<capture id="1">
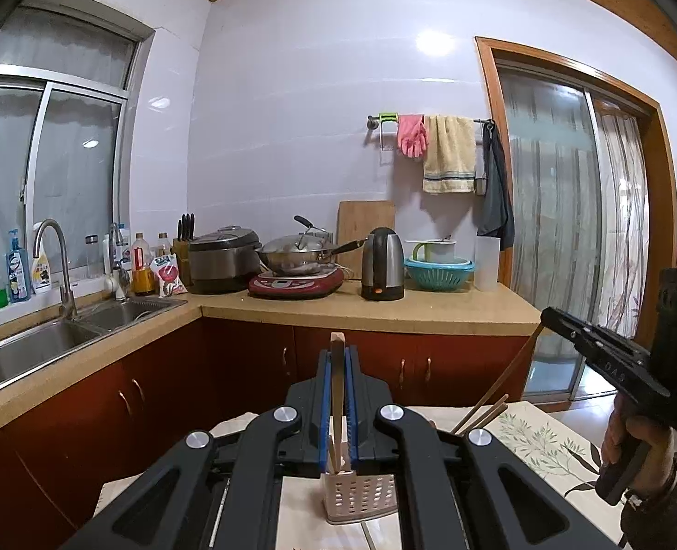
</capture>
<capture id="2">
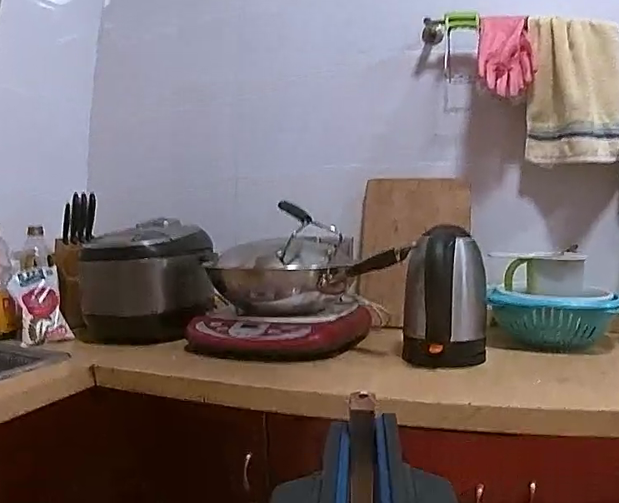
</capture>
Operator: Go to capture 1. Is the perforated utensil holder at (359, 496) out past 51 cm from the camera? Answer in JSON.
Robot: {"estimate": false}
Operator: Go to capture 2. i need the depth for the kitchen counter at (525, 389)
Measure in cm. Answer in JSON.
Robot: {"estimate_cm": 67.0}
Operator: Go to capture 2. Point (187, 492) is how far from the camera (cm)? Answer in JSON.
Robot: {"estimate_cm": 81.0}
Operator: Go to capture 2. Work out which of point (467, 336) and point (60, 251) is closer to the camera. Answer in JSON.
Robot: {"estimate": "point (467, 336)"}
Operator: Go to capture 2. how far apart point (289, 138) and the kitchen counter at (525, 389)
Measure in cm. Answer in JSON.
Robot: {"estimate_cm": 89.7}
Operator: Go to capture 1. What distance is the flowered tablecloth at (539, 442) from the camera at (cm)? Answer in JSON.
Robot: {"estimate_cm": 42.3}
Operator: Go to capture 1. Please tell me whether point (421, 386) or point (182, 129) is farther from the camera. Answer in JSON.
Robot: {"estimate": "point (182, 129)"}
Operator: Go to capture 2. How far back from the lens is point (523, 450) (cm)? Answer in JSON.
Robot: {"estimate_cm": 60.7}
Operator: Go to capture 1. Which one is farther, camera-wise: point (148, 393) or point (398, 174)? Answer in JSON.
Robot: {"estimate": "point (398, 174)"}
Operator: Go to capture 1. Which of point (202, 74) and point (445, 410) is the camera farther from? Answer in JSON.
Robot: {"estimate": "point (202, 74)"}
